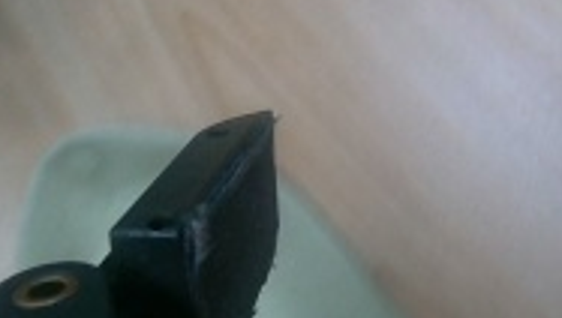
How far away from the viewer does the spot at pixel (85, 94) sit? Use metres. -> Approx. 0.218 metres
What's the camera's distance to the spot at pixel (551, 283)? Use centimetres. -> Approx. 16.3 centimetres
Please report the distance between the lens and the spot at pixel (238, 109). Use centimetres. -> Approx. 20.4 centimetres
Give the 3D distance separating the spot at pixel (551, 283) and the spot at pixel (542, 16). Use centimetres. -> Approx. 8.7 centimetres
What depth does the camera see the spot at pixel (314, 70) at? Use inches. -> Approx. 8.1 inches
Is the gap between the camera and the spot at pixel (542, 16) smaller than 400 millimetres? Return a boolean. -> True
